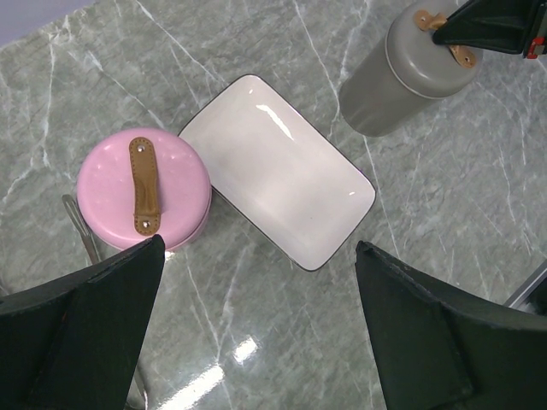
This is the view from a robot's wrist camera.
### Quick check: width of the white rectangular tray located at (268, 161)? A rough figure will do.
roughly 0.15 m

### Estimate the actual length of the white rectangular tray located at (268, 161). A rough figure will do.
roughly 0.25 m

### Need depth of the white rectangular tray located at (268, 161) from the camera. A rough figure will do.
roughly 0.45 m

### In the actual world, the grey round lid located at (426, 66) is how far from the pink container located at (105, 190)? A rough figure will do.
roughly 0.33 m

